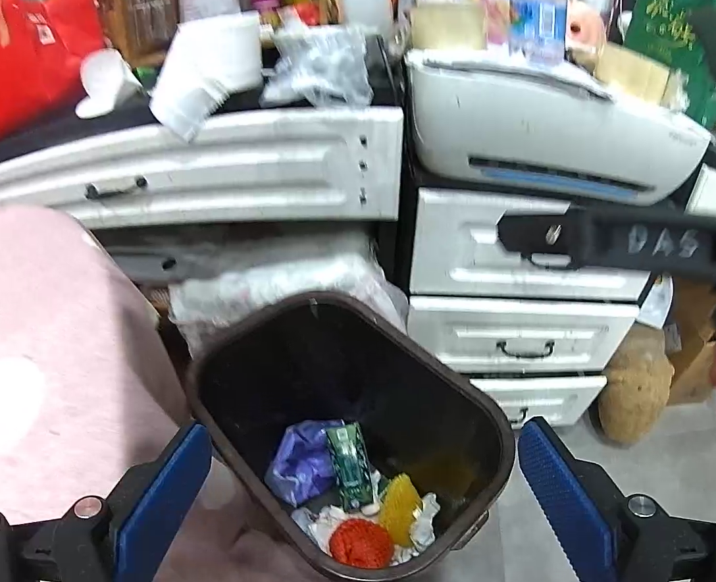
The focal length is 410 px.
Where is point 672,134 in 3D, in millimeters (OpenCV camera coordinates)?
(388, -202, 363)

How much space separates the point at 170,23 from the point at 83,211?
0.535 m

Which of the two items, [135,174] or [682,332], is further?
[682,332]

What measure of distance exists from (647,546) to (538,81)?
442 millimetres

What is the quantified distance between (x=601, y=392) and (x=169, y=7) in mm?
1343

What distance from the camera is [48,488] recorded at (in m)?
0.116

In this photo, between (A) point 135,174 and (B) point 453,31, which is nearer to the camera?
(B) point 453,31

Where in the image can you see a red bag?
(23, 52)

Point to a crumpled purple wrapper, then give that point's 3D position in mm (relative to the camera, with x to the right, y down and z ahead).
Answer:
(299, 461), at (-85, 240, 535)

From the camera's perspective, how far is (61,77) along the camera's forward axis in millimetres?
442

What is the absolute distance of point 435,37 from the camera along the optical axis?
420 mm

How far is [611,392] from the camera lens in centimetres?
76.7

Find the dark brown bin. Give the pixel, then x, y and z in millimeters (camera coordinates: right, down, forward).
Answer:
(497, 434), at (121, 124, 322)

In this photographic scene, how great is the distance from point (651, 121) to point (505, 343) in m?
0.431

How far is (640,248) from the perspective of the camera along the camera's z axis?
3.78 inches

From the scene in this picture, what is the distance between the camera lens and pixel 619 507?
2.51 inches

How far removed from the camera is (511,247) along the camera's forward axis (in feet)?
0.540

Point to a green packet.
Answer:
(353, 468)

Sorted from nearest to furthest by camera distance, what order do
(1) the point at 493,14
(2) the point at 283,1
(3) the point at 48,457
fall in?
(3) the point at 48,457
(1) the point at 493,14
(2) the point at 283,1

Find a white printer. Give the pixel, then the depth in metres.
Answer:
[550,131], 0.400 metres

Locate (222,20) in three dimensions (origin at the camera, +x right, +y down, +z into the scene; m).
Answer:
(-0.156, -0.313, 0.372)

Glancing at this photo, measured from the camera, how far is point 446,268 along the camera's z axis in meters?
0.582

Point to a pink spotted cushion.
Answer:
(3, 388)
